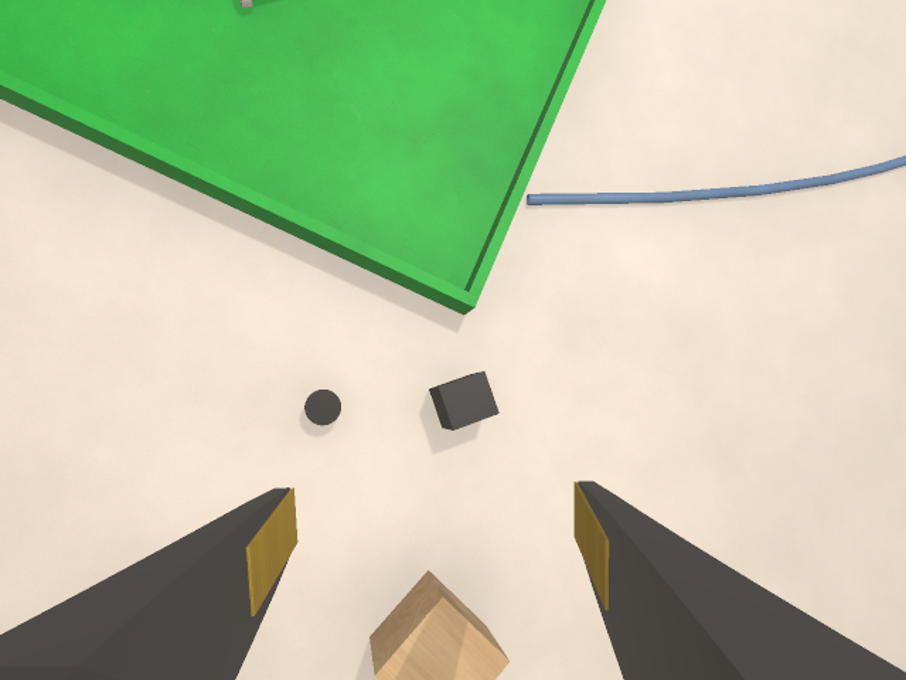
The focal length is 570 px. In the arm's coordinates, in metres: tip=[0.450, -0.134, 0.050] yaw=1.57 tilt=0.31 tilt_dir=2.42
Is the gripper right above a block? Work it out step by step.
Block: at (463, 401)
Going straight down, the gripper lands at: (394, 465)
Error right in the image ~ 0.027 m
Error up in the image ~ 0.029 m
Image right, in the arm's axes = (cos(yaw), sin(yaw)) = (cos(1.57), sin(1.57)) = (0.001, 1.000)
Image up, in the arm's axes = (-sin(yaw), cos(yaw)) = (-1.000, 0.001)
Move = error right * image right + error up * image up = 0.027 * (0.001, 1.000) + 0.029 * (-1.000, 0.001) = (-0.029, 0.027) m
Goal = tip + move = (0.450, -0.134) + (-0.029, 0.027) = (0.421, -0.107) m
Length of the move = sqrt((-0.029)**2 + 0.027**2) = 0.040 m
Lined up (within 0.02 m)? 0.040 >= 0.02, so no
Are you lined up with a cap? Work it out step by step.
Cap: at (323, 407)
Going straight down, the gripper lands at: (394, 465)
Error right in the image ~ -0.032 m
Error up in the image ~ 0.028 m
Image right, in the arm's axes = (cos(yaw), sin(yaw)) = (cos(1.57), sin(1.57)) = (0.001, 1.000)
Image up, in the arm's axes = (-sin(yaw), cos(yaw)) = (-1.000, 0.001)
Move = error right * image right + error up * image up = -0.032 * (0.001, 1.000) + 0.028 * (-1.000, 0.001) = (-0.028, -0.032) m
Goal = tip + move = (0.450, -0.134) + (-0.028, -0.032) = (0.422, -0.166) m
Length of the move = sqrt((-0.028)**2 + (-0.032)**2) = 0.043 m
Lined up (within 0.02 m)? 0.043 >= 0.02, so no
